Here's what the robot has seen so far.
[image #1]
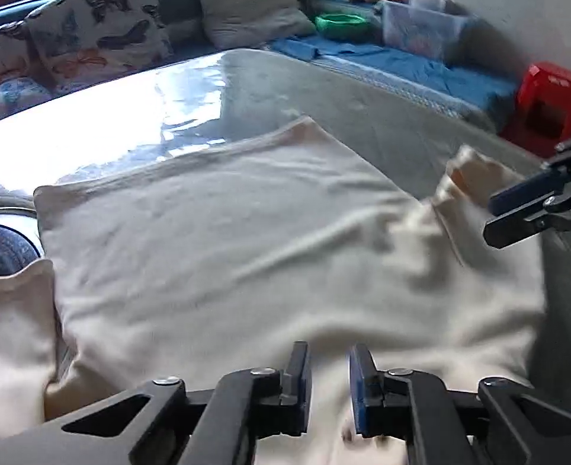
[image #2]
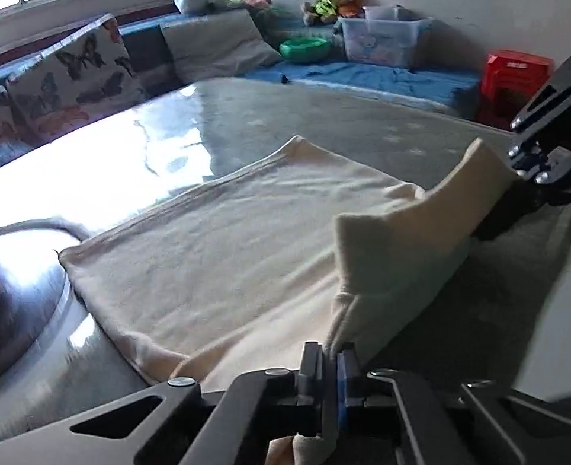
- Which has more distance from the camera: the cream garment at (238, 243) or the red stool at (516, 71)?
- the red stool
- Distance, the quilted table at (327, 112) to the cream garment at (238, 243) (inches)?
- 13.2 in
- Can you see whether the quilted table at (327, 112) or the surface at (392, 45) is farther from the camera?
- the surface at (392, 45)
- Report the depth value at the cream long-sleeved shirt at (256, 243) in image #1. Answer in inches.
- 12.2 in
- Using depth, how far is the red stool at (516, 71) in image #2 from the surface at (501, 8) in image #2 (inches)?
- 17.8 in
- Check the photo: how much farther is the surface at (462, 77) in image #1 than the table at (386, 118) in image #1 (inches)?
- 48.4 in
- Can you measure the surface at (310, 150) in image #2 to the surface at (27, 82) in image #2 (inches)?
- 68.4 in
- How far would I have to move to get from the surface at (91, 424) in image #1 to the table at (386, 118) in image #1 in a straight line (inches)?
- 19.6 in
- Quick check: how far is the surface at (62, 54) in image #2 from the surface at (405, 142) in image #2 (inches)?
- 71.2 in
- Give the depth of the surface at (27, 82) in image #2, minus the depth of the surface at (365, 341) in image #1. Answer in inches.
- 54.0 in
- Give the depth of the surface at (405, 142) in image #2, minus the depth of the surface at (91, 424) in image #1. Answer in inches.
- 16.7 in
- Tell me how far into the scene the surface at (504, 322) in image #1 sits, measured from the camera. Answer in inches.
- 9.6 in
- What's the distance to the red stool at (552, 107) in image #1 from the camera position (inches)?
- 61.0 in
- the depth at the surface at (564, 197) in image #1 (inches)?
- 8.2 in
